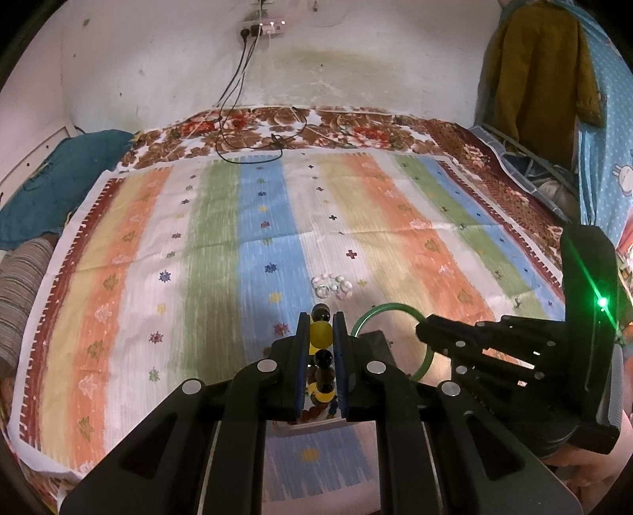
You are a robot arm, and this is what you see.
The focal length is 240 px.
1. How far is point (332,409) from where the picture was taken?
202 mm
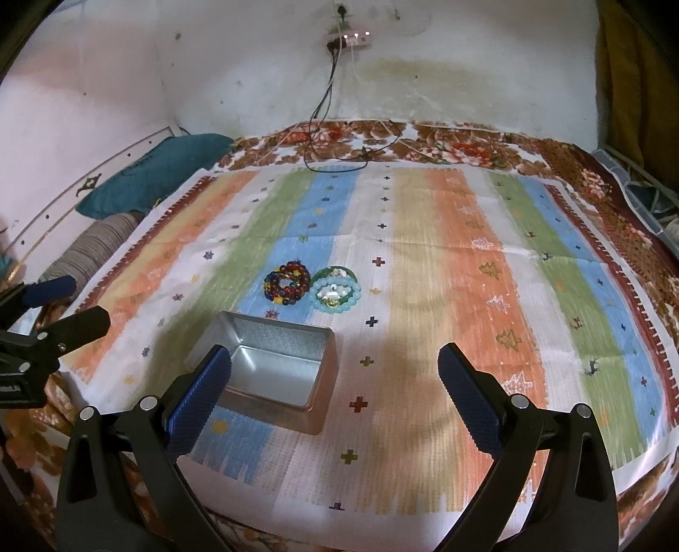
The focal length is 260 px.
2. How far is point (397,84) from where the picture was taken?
795 mm
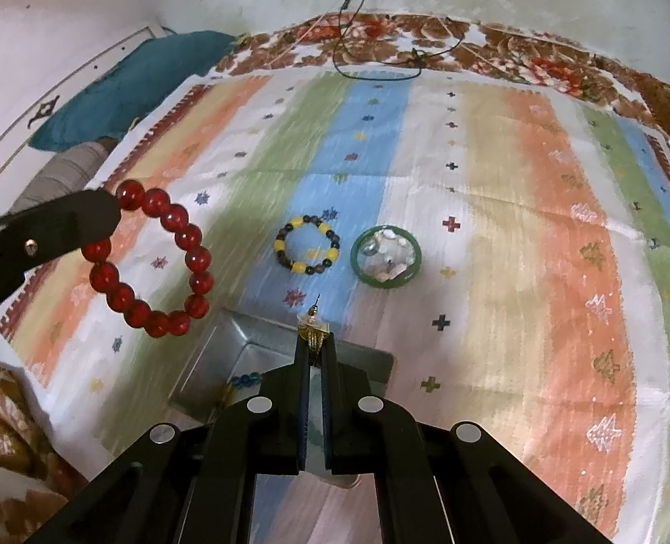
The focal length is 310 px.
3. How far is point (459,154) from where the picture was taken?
394 mm
